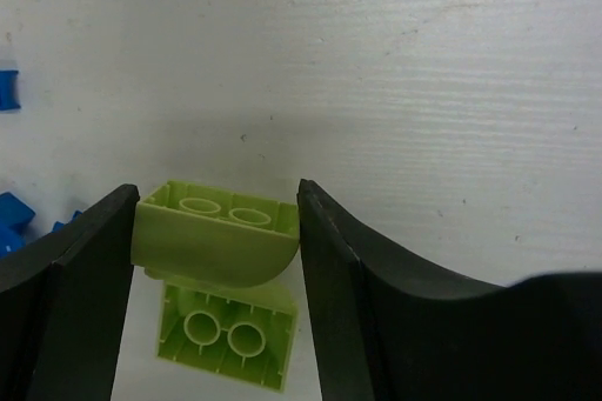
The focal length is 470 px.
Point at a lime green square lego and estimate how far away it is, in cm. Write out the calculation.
Position in the image: (234, 334)
Edge pixels: (162, 318), (291, 340)
Span in pixels = sqrt((291 - 162)^2 + (340 - 318)^2) = 131 px
Actual span ≈ 4.6 cm
Depth = focal length * actual span / span in pixels = 470 * 4.6 / 131 = 16.5 cm
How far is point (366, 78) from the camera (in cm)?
16.0
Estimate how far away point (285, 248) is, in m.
0.14
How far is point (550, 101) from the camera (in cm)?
14.8
